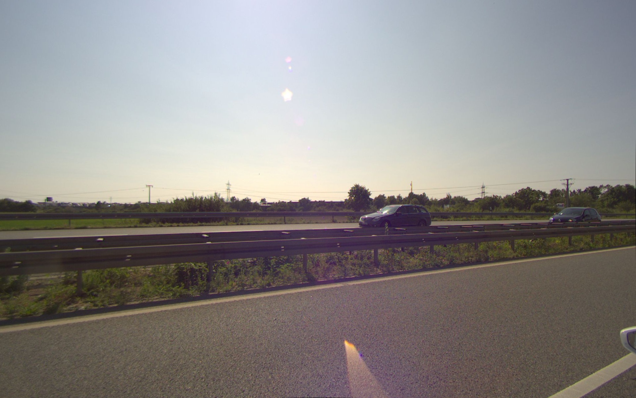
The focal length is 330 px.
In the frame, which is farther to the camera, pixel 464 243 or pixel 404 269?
pixel 464 243

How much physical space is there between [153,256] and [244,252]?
1521 mm

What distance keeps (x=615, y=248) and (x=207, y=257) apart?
13.3 metres

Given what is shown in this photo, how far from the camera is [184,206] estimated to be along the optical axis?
71.7ft

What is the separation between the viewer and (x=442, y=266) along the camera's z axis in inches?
300

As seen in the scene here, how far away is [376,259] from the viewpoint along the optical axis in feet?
27.3

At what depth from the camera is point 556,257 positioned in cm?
926

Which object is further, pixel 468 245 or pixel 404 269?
pixel 468 245

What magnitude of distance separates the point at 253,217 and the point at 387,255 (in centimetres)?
1738

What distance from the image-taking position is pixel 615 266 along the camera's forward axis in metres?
8.00

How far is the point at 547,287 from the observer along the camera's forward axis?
5.91 meters

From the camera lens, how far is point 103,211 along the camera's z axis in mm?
17323

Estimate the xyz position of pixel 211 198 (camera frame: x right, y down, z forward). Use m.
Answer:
(-7.83, -0.18, 23.43)

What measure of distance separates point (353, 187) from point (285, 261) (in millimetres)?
24225

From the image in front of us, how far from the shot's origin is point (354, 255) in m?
8.69

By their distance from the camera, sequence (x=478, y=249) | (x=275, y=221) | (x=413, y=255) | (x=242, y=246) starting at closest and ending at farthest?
(x=242, y=246) < (x=413, y=255) < (x=478, y=249) < (x=275, y=221)

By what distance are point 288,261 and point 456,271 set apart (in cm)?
366

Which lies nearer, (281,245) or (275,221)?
(281,245)

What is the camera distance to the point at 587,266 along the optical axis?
26.5ft

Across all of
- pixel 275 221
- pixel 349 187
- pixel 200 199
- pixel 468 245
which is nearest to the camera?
pixel 468 245

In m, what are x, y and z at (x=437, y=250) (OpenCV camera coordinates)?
(3.47, 1.40, 9.70)

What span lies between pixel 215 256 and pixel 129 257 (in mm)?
1325

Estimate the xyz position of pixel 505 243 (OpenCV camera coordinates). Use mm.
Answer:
(6612, 1448, 11628)
